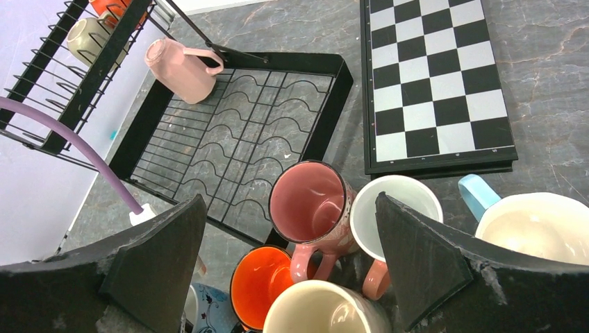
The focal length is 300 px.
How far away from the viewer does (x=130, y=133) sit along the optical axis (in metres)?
0.59

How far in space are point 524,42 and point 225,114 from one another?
0.46 meters

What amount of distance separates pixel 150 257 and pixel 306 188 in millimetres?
277

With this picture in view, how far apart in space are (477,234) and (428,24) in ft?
1.00

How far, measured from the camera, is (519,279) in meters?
0.06

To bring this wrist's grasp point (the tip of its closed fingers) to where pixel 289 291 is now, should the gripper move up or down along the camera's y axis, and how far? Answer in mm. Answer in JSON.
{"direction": "down", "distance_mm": 89}

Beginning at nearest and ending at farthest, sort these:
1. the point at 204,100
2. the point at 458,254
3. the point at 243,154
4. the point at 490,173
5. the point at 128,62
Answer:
the point at 458,254
the point at 490,173
the point at 243,154
the point at 204,100
the point at 128,62

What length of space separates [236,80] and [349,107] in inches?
9.21

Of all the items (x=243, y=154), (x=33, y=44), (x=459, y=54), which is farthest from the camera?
(x=33, y=44)

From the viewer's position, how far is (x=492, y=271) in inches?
2.43

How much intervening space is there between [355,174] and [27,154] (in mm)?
717

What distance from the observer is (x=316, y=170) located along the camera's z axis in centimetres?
32.6

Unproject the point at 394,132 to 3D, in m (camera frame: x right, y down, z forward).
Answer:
(0.127, -0.044, 0.374)

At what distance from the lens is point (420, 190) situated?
0.27 m

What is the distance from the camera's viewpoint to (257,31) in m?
0.63

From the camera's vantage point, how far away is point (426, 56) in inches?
15.45

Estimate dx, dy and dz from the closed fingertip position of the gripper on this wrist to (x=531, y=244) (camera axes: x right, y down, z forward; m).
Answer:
(0.181, 0.041, 0.074)

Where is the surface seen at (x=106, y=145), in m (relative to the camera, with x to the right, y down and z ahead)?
(-0.495, -0.059, 0.792)

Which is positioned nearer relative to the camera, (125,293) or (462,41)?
(125,293)

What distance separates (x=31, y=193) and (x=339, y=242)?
0.74m

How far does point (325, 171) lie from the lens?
31.8 centimetres

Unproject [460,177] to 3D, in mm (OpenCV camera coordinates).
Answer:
(200, 12, 355)

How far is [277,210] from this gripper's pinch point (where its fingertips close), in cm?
18.2

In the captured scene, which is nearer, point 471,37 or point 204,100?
point 471,37

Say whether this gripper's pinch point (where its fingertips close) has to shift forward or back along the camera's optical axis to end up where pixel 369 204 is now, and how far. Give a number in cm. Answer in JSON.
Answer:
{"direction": "forward", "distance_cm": 14.8}

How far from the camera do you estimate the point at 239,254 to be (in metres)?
0.45

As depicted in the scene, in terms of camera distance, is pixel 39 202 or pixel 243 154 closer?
pixel 243 154
